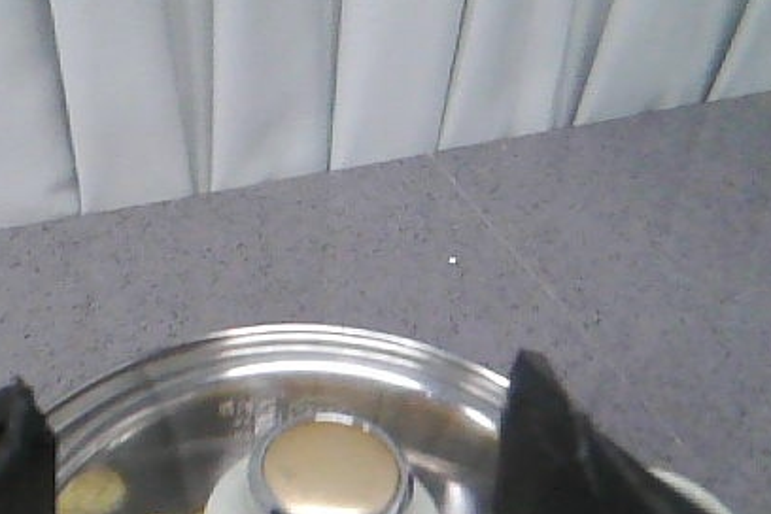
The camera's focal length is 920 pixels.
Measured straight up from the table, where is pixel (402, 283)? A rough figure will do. 0 centimetres
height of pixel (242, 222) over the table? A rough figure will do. 0 centimetres
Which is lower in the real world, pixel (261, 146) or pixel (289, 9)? Pixel (261, 146)
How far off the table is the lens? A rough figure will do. 40 centimetres
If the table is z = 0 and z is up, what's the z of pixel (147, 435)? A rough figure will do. 12 centimetres
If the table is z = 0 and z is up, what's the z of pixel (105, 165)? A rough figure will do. 4 centimetres
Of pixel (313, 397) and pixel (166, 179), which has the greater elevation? Pixel (313, 397)
